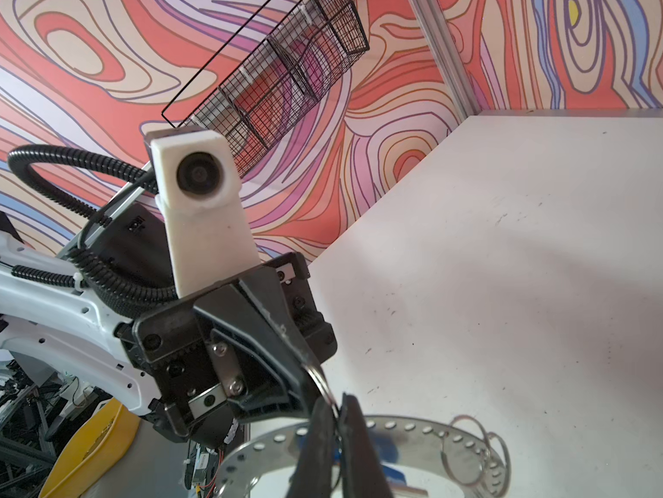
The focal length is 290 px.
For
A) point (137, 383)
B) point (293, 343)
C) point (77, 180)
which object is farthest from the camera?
point (77, 180)

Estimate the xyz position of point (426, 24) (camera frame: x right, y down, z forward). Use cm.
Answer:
(20.5, -45.5, 62.2)

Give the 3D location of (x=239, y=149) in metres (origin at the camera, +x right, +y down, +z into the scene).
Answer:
(-0.192, -0.194, 0.602)

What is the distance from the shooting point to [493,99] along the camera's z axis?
0.64 meters

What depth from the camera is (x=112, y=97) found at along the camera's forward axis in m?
0.54

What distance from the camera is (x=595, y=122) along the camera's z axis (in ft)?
1.41

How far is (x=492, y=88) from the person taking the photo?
621 mm

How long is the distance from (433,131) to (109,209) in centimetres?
70.7

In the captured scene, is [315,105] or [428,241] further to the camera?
[315,105]

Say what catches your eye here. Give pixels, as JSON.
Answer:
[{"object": "keyring", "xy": [444, 460]}]

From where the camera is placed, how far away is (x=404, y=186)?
66.9 centimetres

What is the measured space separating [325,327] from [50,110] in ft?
2.22

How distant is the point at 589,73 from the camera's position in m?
0.44

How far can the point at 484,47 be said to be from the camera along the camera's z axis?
1.883ft

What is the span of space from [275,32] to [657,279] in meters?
0.64

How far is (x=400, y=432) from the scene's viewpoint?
10.5 centimetres

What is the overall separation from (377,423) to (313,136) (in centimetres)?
63.5

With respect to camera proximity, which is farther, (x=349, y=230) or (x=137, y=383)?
(x=349, y=230)
